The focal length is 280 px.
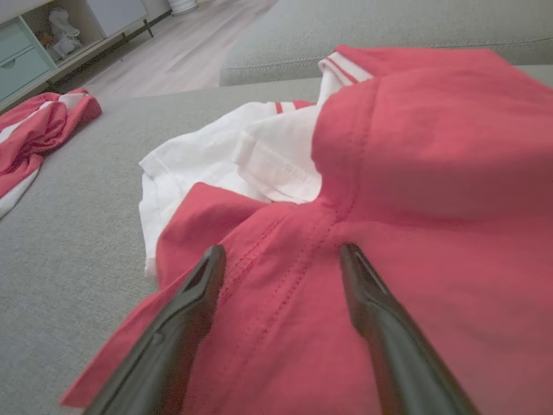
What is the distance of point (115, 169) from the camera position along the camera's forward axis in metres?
0.26

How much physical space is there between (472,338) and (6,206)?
361 millimetres

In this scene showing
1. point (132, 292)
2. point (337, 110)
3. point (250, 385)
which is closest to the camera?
point (250, 385)

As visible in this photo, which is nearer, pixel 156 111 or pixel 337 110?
pixel 337 110

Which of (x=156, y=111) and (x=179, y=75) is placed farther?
(x=179, y=75)

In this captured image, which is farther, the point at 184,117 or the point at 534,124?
the point at 184,117

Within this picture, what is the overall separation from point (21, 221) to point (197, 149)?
6.94 inches

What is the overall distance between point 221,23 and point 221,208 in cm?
257.6

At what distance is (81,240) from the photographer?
199 mm

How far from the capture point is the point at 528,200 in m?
0.09

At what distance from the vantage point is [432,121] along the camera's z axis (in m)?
0.10

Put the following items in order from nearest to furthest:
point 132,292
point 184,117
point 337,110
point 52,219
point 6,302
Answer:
point 337,110, point 132,292, point 6,302, point 52,219, point 184,117

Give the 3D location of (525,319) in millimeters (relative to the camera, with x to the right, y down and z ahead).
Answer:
(77, 34, 82)

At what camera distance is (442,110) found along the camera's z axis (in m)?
0.10

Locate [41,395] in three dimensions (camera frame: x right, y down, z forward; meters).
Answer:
(-0.118, 0.093, 0.130)

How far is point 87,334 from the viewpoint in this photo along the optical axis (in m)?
0.14

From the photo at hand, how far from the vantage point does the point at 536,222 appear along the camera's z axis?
0.09 metres

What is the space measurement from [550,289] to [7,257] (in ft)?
1.06

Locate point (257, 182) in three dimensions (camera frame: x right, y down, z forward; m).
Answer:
(-0.011, -0.014, 0.159)

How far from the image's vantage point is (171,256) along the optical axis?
0.12 m

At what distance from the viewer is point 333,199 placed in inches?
4.42

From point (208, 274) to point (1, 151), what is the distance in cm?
35.7

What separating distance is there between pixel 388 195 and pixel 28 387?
19.7 centimetres
